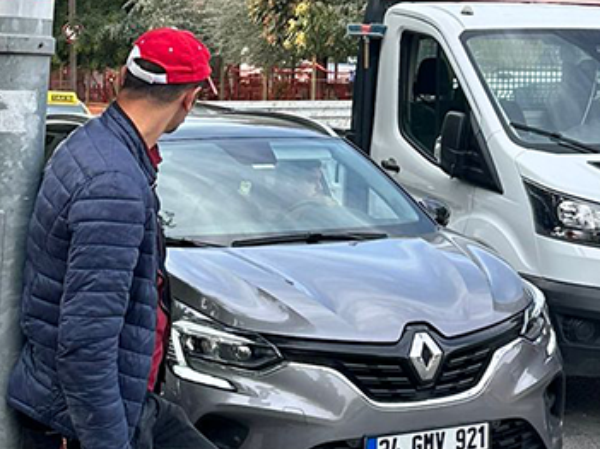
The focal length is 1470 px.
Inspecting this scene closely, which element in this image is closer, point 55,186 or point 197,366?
point 55,186

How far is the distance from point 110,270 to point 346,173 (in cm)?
351

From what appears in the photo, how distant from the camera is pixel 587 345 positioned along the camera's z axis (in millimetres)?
7239

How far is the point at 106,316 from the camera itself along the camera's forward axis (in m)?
3.72

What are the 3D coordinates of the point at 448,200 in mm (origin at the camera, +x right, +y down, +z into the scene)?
(844, -134, 8345)

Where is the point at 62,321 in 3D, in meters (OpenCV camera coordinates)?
(-0.58, 0.24, 3.74)

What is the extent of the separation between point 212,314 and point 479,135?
3.01m

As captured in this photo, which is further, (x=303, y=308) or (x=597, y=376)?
(x=597, y=376)

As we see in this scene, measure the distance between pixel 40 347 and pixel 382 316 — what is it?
6.01ft

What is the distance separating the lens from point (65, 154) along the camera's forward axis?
388 cm

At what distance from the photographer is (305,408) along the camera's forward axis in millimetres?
5227

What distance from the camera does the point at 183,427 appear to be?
4.33 metres

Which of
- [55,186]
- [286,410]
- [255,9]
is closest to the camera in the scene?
[55,186]

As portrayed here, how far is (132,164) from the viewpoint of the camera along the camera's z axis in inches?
150

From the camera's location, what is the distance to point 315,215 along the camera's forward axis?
6.74 meters

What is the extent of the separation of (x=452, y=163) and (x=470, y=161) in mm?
112

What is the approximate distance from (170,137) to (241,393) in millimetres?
2105

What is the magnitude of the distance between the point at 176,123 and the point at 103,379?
29.7 inches

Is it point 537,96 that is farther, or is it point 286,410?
point 537,96

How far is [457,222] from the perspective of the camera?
8176 millimetres

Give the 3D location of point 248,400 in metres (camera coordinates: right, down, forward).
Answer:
(-0.18, 0.61, 5.24)

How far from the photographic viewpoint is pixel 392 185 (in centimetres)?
717

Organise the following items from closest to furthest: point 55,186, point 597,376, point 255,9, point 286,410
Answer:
point 55,186 < point 286,410 < point 597,376 < point 255,9
